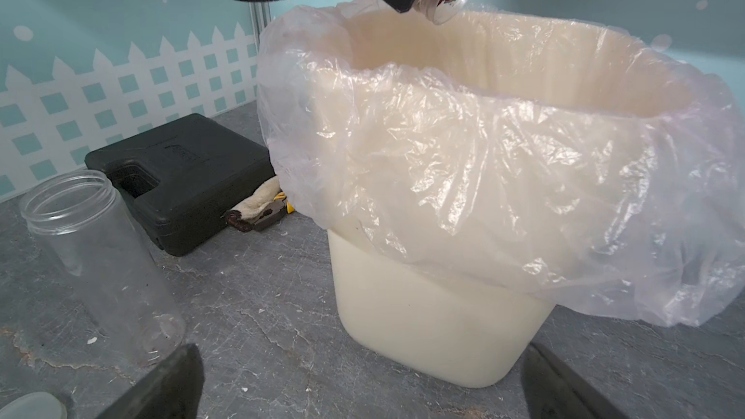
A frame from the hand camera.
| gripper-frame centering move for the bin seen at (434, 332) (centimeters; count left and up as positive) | (-5.5, -12.4) |
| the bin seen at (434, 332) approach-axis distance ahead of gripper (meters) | 0.120 |
